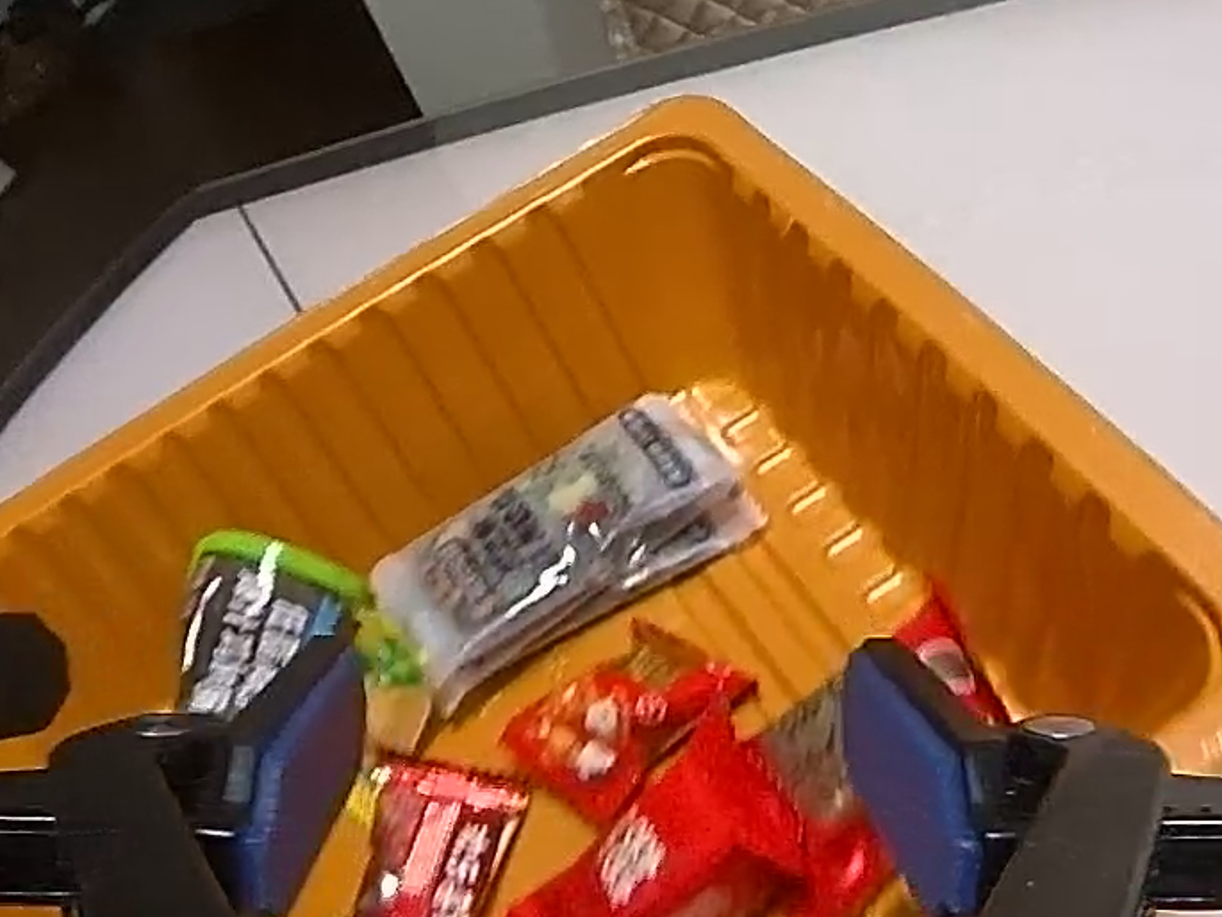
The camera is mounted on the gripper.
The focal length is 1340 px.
The silver-grey packet at (573, 541) — how wide is it in reality (cm)?
=> around 3.9 centimeters
I need the length of the silver-grey packet at (573, 541). Report lengths in cm.
=> around 8.7 centimeters
Estimate how far from the lens the orange ribbed tray at (537, 291) is. Report lengths in cm.
=> around 32.9 centimeters
